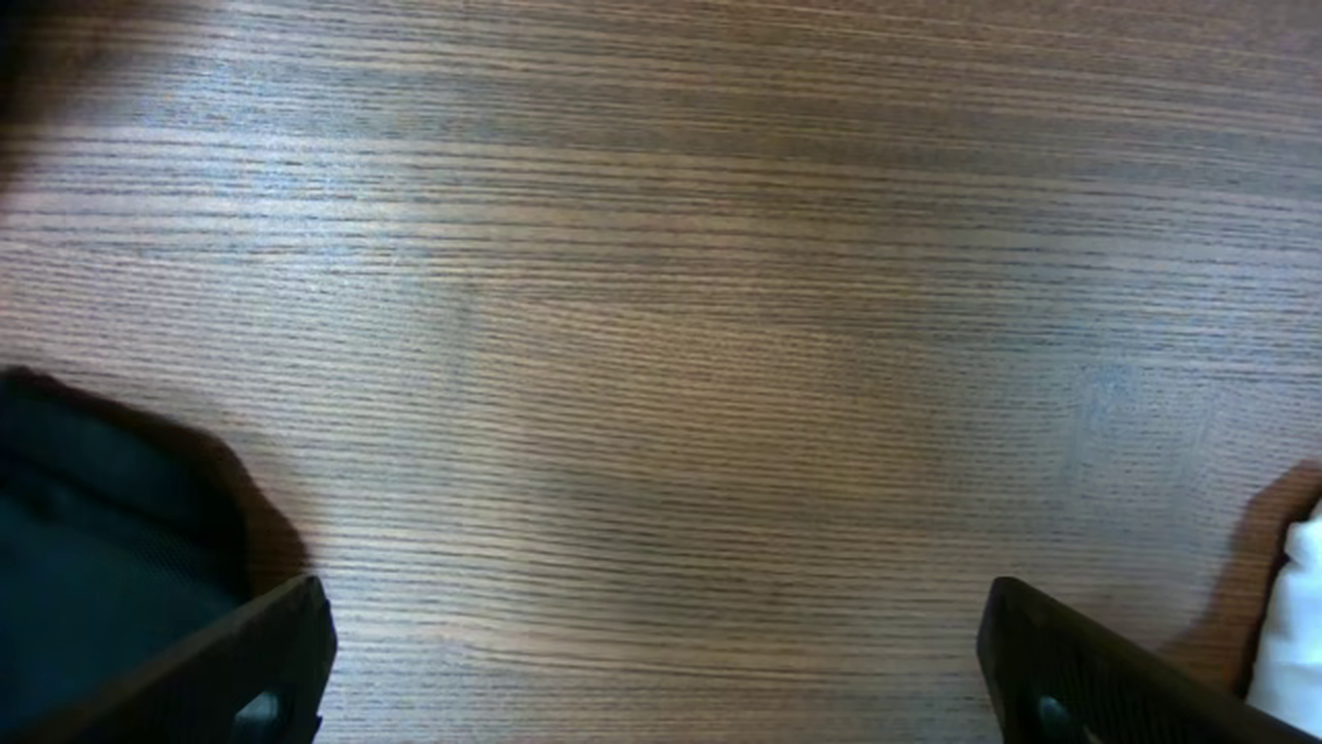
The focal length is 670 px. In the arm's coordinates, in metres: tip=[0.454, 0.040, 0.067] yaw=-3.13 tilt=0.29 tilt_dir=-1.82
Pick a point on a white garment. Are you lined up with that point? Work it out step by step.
White garment: at (1287, 668)
Spot straight below the gripper: (638, 453)
Gap right in the picture ≈ 0.190 m
Gap up in the picture ≈ -0.067 m
Picture right, in the arm's axes = (cos(yaw), sin(yaw)) = (cos(-3.13), sin(-3.13)) = (-1.000, -0.012)
Picture up, in the arm's axes = (-sin(yaw), cos(yaw)) = (0.012, -1.000)
Move = gap right × picture right + gap up × picture up = 0.190 × (-1.000, -0.012) + (-0.067) × (0.012, -1.000) = (-0.191, 0.065) m
Goal = tip + move = (0.454, 0.040) + (-0.191, 0.065) = (0.263, 0.105) m
Length of the move = √((-0.191)² + 0.065²) = 0.202 m
Lined up (within 0.02 m)? 0.202 ≥ 0.02, so no
